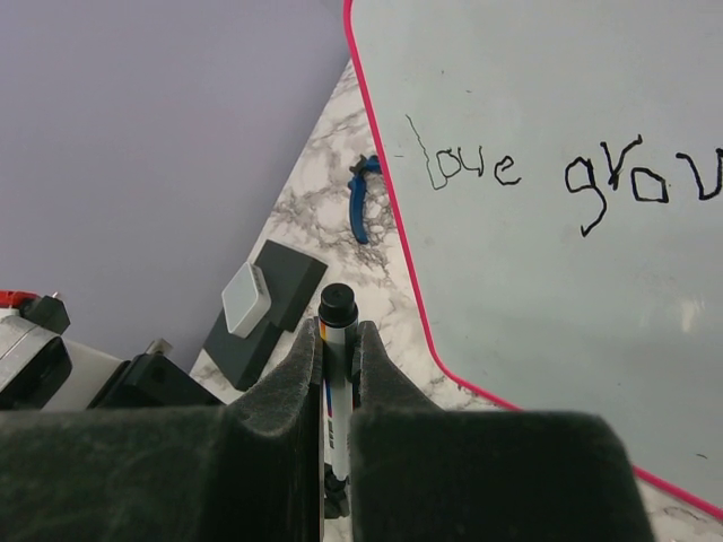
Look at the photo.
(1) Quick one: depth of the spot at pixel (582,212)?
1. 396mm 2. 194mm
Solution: 2
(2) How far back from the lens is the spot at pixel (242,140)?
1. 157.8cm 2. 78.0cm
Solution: 2
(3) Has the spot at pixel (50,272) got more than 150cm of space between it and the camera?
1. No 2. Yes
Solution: 1
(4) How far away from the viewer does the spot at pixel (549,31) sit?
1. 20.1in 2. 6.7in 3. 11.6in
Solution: 2
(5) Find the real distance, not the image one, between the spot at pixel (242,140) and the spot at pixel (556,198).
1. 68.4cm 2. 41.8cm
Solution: 1
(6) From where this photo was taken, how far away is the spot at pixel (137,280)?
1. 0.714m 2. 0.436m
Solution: 1
